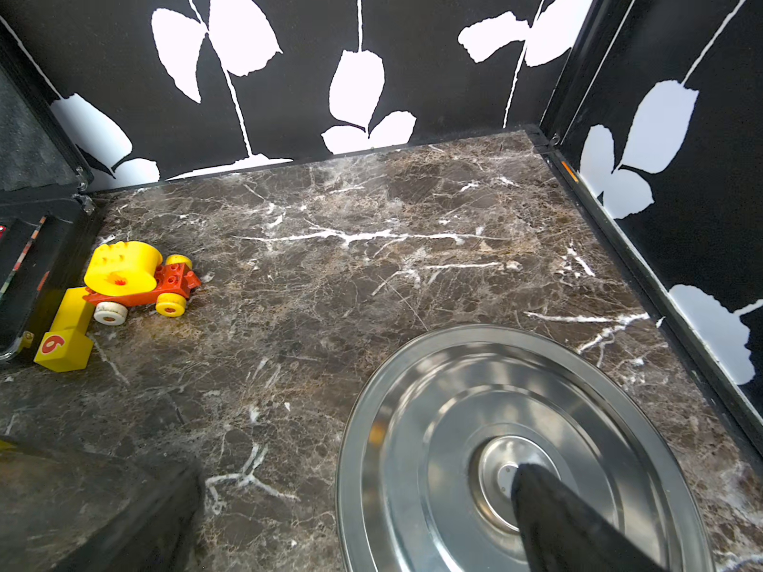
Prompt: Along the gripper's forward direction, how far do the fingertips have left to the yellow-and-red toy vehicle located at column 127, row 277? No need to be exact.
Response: Along the tool axis, the yellow-and-red toy vehicle located at column 127, row 277 sits beyond the tool tip by 9 inches.

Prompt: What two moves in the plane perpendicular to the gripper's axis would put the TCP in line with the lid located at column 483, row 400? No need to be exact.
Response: In the end effector's frame, pointing the fingers straight at the lid located at column 483, row 400 calls for a shift of 4 inches to the right and 4 inches down.

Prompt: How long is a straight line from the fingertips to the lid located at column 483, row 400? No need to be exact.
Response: The lid located at column 483, row 400 lies roughly 8 inches from the fingertips.

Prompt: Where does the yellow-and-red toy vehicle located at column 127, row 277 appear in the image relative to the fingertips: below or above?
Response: The yellow-and-red toy vehicle located at column 127, row 277 appears above the fingertips in the image.

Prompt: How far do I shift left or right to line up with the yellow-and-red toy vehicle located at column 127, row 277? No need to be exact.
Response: The lateral shift required before the jaws line up with the yellow-and-red toy vehicle located at column 127, row 277 is 9 inches to the left.

